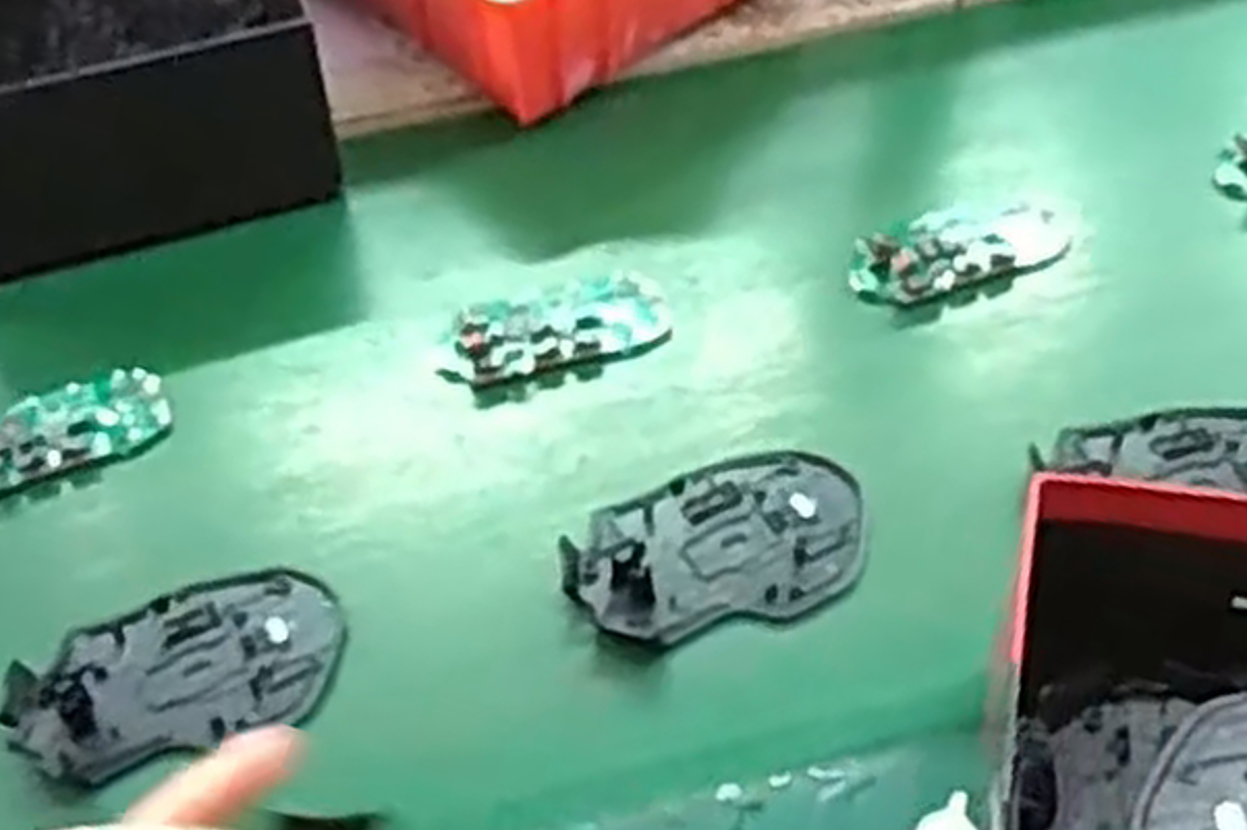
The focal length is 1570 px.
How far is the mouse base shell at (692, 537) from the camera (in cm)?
58.0
